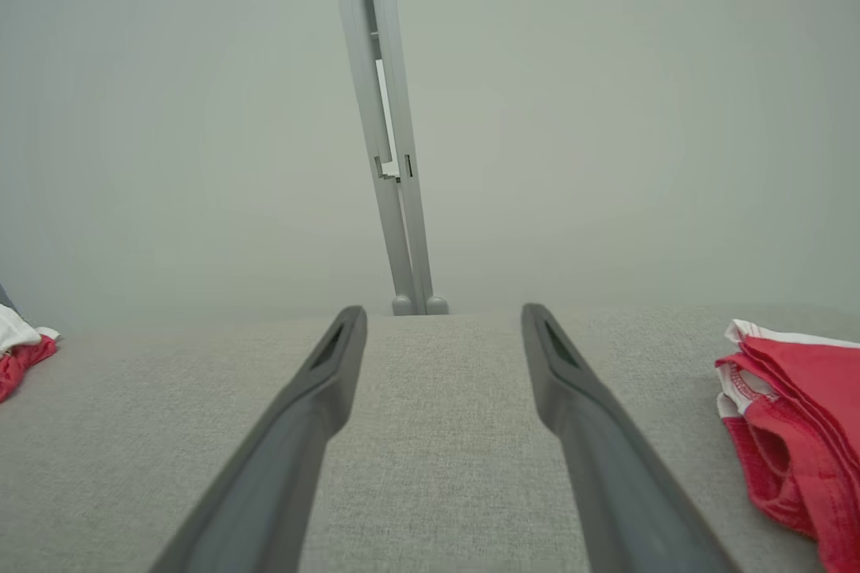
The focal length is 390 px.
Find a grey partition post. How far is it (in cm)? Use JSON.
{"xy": [396, 228], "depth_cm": 70.9}
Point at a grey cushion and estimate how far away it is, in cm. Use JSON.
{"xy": [68, 472], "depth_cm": 28.2}
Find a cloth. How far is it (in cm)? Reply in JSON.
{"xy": [829, 400], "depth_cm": 20.3}
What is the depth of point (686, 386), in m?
0.295
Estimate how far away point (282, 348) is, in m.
0.409
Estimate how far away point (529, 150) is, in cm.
61.2
